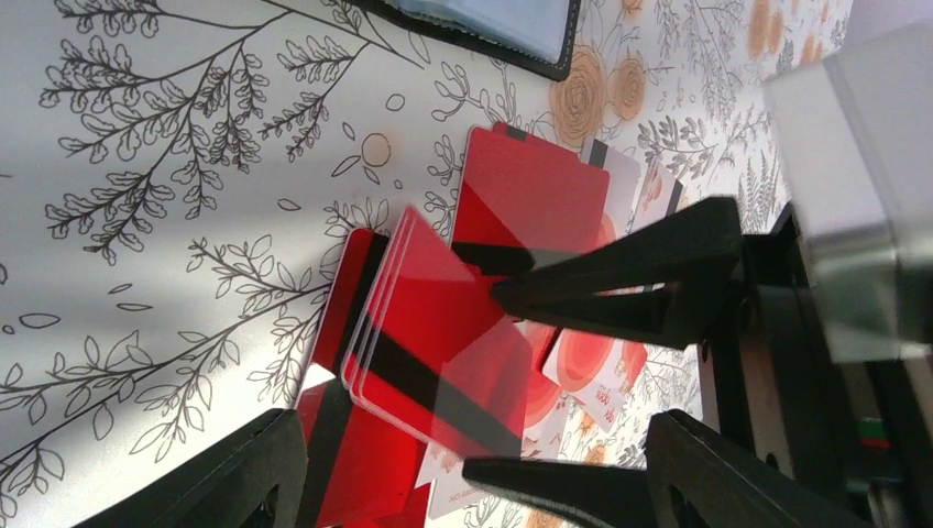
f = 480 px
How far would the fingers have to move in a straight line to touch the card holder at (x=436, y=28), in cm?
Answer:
Approximately 10 centimetres
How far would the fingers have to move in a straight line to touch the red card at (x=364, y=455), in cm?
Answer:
Approximately 6 centimetres
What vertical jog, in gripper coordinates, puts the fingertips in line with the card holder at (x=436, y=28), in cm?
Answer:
Up by 7 centimetres
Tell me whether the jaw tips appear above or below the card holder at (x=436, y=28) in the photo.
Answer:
Below
